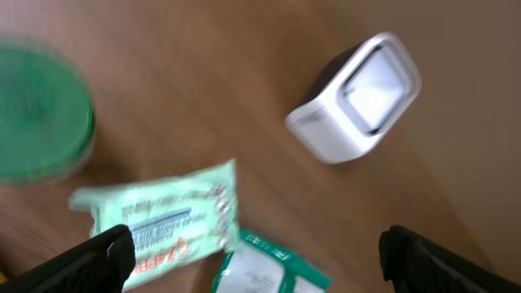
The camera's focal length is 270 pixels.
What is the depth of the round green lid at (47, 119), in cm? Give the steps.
Actual span ≈ 5.9 cm
Endpoints: (47, 54), (47, 176)
Apparent span = 176 - 54 = 122 px
Distance = focal length * actual span / apparent span = 270 * 5.9 / 122 = 13.1 cm
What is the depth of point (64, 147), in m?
0.127
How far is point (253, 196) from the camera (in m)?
0.277
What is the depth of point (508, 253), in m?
0.500
